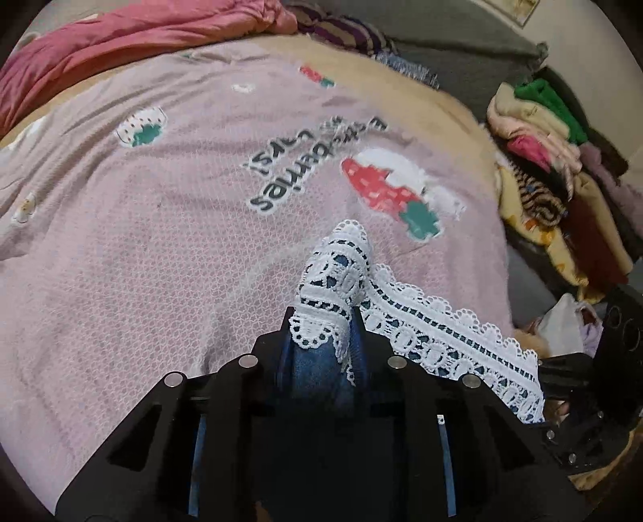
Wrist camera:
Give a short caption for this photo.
Gripper holding fabric over a bed
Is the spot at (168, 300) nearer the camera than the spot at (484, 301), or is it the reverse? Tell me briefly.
That's the spot at (168, 300).
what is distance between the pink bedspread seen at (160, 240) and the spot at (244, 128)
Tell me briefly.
I get 139 mm.
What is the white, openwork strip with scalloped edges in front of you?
It is a strip of lace trim.
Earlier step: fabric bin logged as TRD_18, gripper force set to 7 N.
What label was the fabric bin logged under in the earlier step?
TRD_18
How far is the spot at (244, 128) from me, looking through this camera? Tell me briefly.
Approximately 210 mm.
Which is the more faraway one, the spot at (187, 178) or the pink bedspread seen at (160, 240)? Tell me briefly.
The farther one is the spot at (187, 178).
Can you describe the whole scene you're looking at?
A black gripper is holding blue fabric and white lace trim above a bed. The bed has a pale pink cover printed with strawberries and lettering, with a brighter pink cloth bunched at the upper left. A pile of folded clothes in many colours sits to the right.
